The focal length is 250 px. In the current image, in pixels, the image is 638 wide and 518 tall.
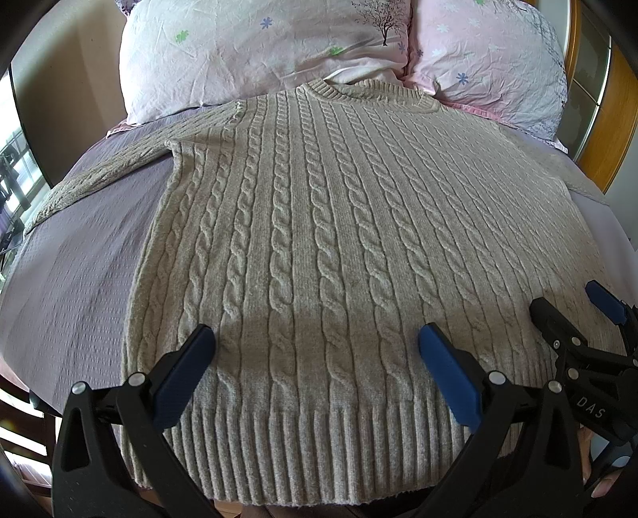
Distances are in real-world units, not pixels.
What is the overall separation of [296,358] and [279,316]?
23 millimetres

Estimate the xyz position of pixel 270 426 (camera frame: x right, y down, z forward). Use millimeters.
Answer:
(-20, 71, 88)

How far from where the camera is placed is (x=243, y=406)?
9.1 cm

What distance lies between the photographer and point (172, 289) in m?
0.123

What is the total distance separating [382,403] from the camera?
0.092 meters

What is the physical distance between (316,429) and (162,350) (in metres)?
0.085

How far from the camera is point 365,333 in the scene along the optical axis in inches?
4.42

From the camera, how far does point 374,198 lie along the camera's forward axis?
0.554ft

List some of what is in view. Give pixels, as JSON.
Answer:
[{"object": "bed", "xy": [80, 256]}]

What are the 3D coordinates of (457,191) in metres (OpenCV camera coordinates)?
(0.122, -0.062, 0.179)

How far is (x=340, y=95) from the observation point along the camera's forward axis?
0.306 metres

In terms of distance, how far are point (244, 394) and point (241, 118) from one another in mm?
300

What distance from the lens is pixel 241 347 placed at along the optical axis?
0.353 feet

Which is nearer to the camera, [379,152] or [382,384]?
[382,384]

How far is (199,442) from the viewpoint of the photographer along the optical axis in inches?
3.08

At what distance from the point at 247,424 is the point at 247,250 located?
96 mm

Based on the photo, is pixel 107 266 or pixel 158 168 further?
pixel 158 168

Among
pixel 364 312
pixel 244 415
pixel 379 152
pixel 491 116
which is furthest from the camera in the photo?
pixel 491 116
